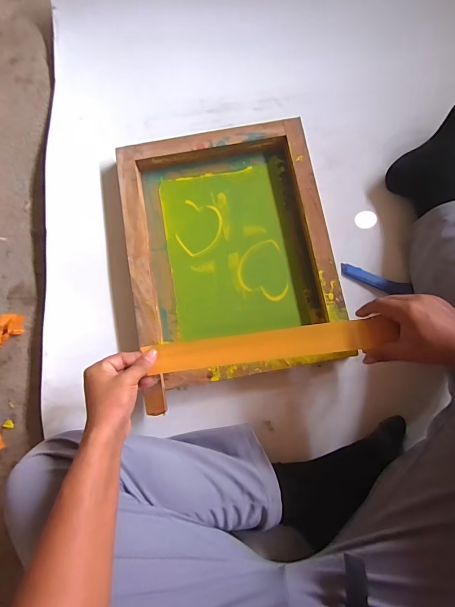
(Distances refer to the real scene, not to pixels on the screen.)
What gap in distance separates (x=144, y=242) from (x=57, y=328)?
8.99 inches

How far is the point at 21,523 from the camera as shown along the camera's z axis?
18.75 inches

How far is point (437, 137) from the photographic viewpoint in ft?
2.076

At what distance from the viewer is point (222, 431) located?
24.49 inches

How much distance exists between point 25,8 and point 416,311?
1.078 meters

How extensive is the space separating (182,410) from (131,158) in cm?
49.1

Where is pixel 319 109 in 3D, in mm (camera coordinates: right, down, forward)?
(199, -420, 732)

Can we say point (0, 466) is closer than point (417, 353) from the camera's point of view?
No

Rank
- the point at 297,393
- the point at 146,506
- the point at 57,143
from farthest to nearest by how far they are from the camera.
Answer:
the point at 57,143 → the point at 297,393 → the point at 146,506

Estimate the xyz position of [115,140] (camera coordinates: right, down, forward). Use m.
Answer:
(-0.232, -0.340, 0.728)

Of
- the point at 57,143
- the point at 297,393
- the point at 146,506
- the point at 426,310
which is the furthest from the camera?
the point at 57,143

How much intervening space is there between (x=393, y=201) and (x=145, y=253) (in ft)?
1.595

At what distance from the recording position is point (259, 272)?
67.7 cm

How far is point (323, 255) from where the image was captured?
0.633 metres

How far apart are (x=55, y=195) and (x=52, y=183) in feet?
0.087

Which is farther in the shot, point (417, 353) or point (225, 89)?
point (225, 89)

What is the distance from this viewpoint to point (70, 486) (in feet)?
1.344

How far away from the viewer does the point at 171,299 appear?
2.239 feet

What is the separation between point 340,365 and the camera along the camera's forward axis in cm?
62.1

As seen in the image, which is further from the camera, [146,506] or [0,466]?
[0,466]

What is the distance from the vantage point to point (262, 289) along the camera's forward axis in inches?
26.50

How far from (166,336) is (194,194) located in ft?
0.952

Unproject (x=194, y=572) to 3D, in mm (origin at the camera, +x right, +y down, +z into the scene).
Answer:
(-43, 355, 484)
